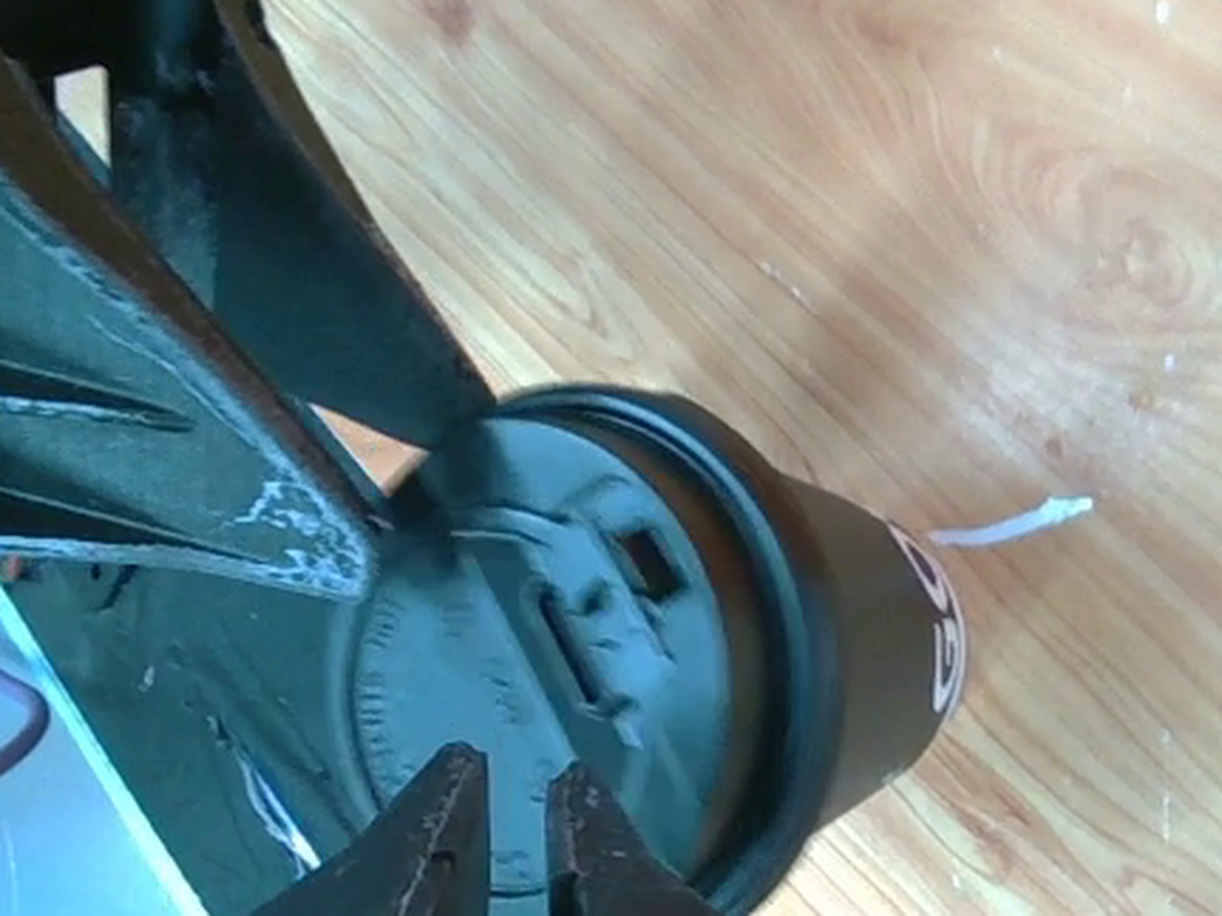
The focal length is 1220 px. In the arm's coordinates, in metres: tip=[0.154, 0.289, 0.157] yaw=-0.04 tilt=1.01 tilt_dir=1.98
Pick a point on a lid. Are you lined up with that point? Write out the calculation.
Lid: pixel (565, 650)
Going straight down, the gripper lands at: (917, 700)
Gap right in the image ≈ -0.009 m
Gap up in the image ≈ 0.015 m
Image right, in the arm's axes = (cos(yaw), sin(yaw)) = (cos(-0.04), sin(-0.04)) = (0.999, -0.040)
Image up, in the arm's axes = (-sin(yaw), cos(yaw)) = (0.040, 0.999)
Move = gap right · image right + gap up · image up = -0.009 · (0.999, -0.040) + 0.015 · (0.040, 0.999) = (-0.008, 0.015) m
Goal = tip + move = (0.154, 0.289) + (-0.008, 0.015) = (0.146, 0.304) m
Length of the move = √((-0.008)² + 0.015²) = 0.017 m
Lined up (within 0.02 m)? 0.017 < 0.02, so yes
